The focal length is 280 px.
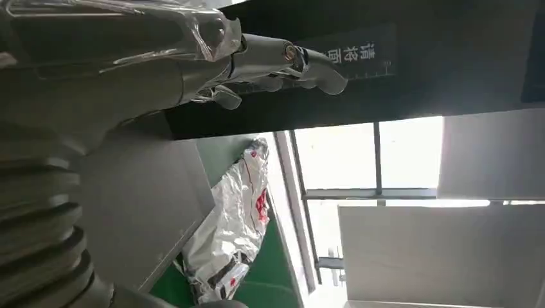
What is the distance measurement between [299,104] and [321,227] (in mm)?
3367

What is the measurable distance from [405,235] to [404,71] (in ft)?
9.354

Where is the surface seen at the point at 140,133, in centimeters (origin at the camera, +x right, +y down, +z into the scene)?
(-16.3, -2.6, 32.6)

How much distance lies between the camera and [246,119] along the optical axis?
0.329 metres

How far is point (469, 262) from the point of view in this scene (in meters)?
2.568

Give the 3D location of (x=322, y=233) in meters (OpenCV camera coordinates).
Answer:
(0.579, 0.999, 3.527)

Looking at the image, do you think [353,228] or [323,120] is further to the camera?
[353,228]

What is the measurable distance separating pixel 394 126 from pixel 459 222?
104.2cm

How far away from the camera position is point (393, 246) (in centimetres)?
283.2

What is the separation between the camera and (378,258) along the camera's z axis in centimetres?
297.4

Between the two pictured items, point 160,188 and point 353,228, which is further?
point 353,228

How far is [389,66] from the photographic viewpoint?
0.830ft

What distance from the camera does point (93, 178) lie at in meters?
0.260

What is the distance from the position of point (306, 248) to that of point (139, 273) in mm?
3412

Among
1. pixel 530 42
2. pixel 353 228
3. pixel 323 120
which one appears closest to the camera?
pixel 530 42

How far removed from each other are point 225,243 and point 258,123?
1.095 ft

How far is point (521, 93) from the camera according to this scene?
0.745 feet

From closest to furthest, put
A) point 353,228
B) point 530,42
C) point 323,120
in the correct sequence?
point 530,42 → point 323,120 → point 353,228

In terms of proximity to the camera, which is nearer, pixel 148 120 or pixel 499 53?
pixel 499 53

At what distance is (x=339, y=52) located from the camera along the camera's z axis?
262 millimetres

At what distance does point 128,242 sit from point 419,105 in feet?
1.080

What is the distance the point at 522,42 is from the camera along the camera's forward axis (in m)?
0.213

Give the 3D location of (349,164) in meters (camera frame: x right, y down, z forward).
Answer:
(0.756, 0.095, 2.863)
